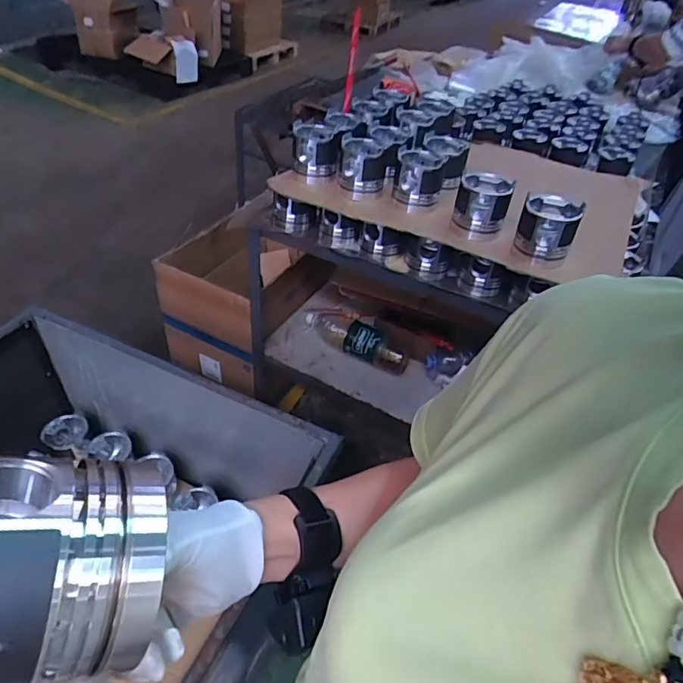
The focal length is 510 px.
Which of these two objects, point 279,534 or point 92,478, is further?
point 279,534

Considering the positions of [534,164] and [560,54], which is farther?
[560,54]

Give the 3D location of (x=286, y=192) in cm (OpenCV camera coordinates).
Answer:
(-11.4, -30.9, 106.4)

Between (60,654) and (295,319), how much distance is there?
1392mm

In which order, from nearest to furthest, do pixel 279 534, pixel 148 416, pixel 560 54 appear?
pixel 279 534 → pixel 148 416 → pixel 560 54

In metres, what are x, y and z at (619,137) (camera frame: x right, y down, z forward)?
(0.818, -0.601, 1.513)

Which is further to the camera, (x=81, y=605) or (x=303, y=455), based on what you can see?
(x=303, y=455)

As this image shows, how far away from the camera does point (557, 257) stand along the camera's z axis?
35.93 inches

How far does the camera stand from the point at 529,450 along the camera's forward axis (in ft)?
0.761

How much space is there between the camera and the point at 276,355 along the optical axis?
145.1 cm

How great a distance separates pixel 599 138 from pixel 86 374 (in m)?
1.546

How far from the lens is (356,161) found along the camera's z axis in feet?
3.379

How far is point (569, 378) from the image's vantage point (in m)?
0.237

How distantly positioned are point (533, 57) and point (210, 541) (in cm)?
224.1

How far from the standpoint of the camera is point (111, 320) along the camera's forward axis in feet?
7.576

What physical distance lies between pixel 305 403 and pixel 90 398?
74.6cm

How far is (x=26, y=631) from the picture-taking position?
0.215m

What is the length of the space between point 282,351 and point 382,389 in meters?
0.311

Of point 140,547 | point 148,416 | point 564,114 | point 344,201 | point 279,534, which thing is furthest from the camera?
point 564,114

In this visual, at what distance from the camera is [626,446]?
195mm

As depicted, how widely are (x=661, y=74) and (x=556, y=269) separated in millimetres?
1558

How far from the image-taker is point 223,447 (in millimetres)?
1122

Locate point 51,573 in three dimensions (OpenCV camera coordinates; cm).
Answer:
(-12.7, 10.2, 22.5)
